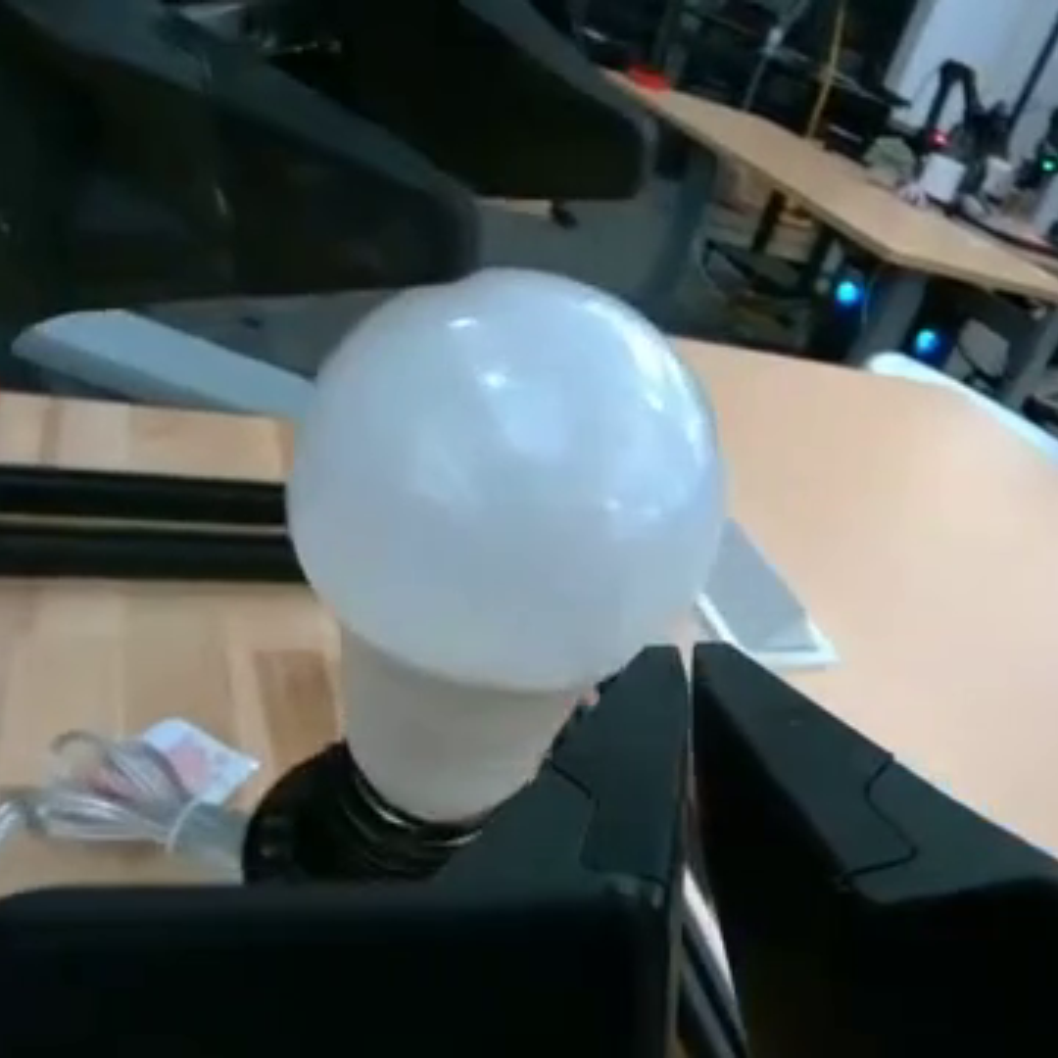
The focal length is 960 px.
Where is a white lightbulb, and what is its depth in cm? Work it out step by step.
Position in the image: (509, 495)
Edge pixels: (314, 588), (720, 479)
Span in pixels = √((720 − 314)² + (588 − 479)²) = 420 px
Real span ≈ 5.7 cm
Depth = focal length × real span / span in pixels = 960 × 5.7 / 420 = 13.0 cm
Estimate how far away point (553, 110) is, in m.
0.15
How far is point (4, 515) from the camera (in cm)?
48.5
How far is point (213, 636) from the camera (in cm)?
48.7
